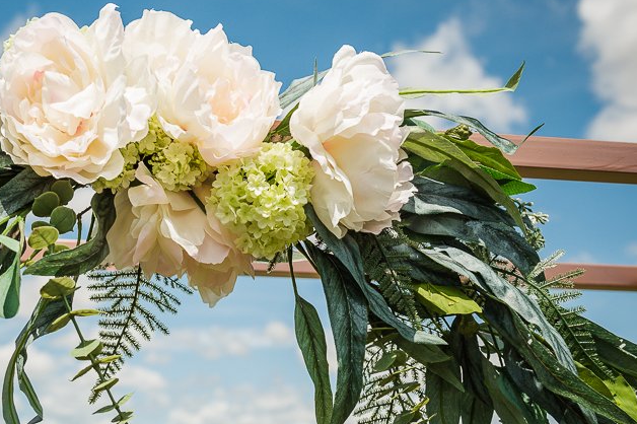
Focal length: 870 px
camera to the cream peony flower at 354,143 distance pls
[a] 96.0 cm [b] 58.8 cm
[b]
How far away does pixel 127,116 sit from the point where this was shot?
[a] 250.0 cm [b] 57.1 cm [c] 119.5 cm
[b]
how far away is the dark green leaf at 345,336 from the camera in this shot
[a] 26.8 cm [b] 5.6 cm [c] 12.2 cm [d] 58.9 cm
[d]
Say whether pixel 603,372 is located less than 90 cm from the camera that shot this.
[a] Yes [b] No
[a]
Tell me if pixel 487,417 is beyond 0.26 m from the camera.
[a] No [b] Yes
[b]
